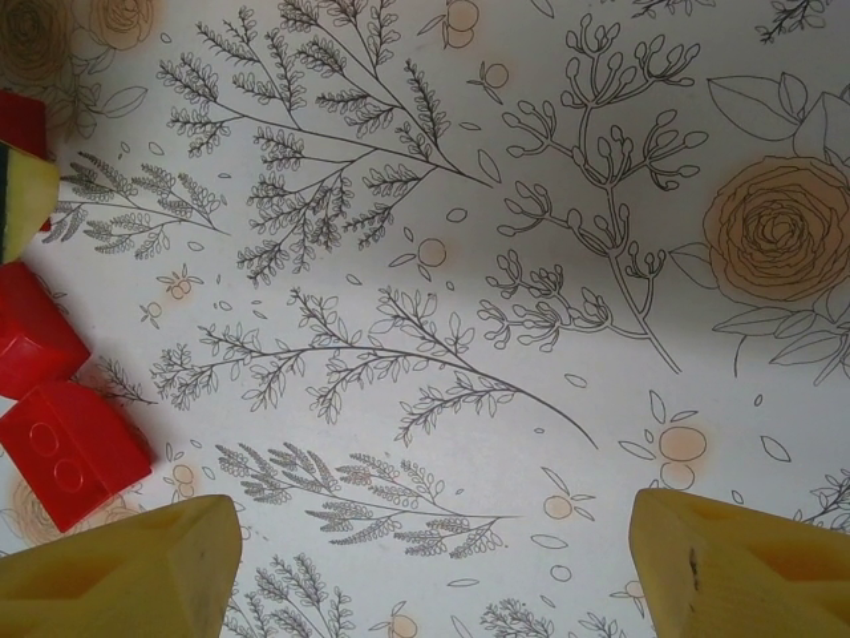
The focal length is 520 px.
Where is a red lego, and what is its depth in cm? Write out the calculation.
Pixel: (77, 452)
Endpoints: (35, 388), (109, 497)
Apparent span = √((109 - 35)² + (497 - 388)²) = 132 px
Actual span ≈ 4.7 cm
Distance = focal length × actual span / apparent span = 520 × 4.7 / 132 = 18.5 cm
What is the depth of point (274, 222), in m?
0.17
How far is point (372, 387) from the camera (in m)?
0.17
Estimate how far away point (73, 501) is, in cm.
18.5
